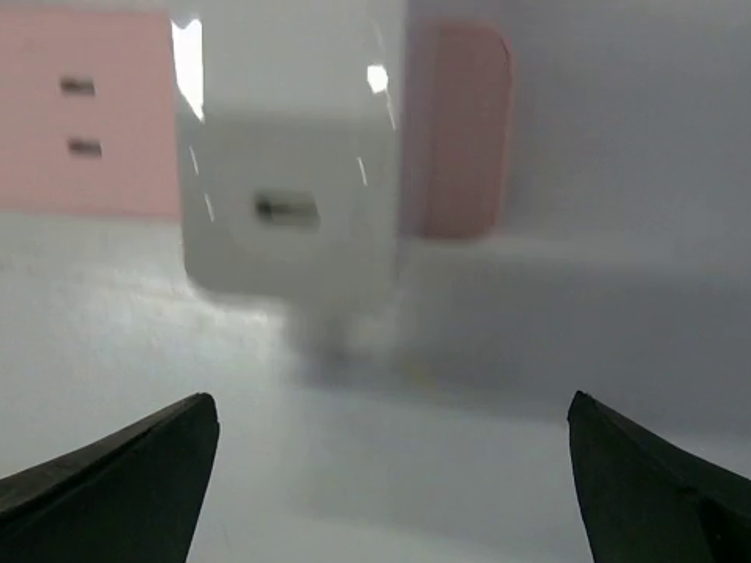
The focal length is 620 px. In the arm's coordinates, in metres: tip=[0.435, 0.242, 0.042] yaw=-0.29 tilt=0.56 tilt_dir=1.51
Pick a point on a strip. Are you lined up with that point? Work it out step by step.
Strip: pixel (8, 119)
Where the gripper would land: (405, 373)
Error right in the picture ≈ -0.083 m
Error up in the picture ≈ 0.067 m
Picture right, in the arm's axes = (cos(yaw), sin(yaw)) = (cos(-0.29), sin(-0.29)) = (0.958, -0.286)
Picture up, in the arm's axes = (-sin(yaw), cos(yaw)) = (0.286, 0.958)
Move = error right × picture right + error up × picture up = -0.083 × (0.958, -0.286) + 0.067 × (0.286, 0.958) = (-0.060, 0.088) m
New position = tip + move = (0.435, 0.242) + (-0.060, 0.088) = (0.375, 0.330) m
Length of the move = √((-0.060)² + 0.088²) = 0.107 m
Lined up (within 0.02 m)? 0.107 ≥ 0.02, so no
